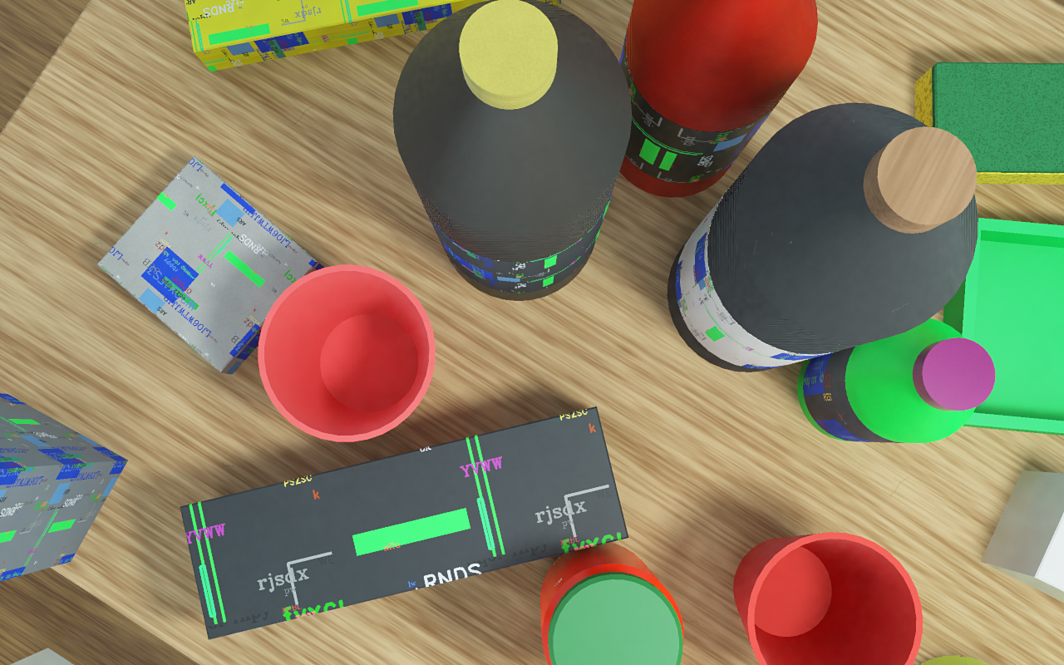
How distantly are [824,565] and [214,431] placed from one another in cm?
34.0

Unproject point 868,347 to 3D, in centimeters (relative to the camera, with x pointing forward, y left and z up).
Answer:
(55.2, -15.2, -0.7)

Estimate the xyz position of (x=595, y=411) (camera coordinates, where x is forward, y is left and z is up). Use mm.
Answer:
(606, -31, -39)

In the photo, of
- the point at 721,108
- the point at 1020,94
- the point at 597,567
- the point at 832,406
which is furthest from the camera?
the point at 1020,94

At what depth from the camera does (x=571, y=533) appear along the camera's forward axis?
601mm

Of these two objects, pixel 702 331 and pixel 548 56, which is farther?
pixel 702 331

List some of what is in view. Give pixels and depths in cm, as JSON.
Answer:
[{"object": "box", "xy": [208, 265], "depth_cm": 65.2}, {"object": "bottle", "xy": [898, 386], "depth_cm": 52.8}]

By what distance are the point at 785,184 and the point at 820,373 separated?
0.217m

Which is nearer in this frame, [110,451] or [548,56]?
[548,56]

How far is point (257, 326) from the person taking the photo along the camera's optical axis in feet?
2.131

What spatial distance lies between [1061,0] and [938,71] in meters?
1.018

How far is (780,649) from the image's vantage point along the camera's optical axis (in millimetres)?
630

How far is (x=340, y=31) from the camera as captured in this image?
665 millimetres

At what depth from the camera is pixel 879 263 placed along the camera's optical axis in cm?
40.4

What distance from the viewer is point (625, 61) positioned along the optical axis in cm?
54.0

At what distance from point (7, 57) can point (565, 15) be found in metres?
1.283

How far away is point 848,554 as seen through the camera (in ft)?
1.987

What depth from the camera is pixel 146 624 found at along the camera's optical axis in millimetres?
664
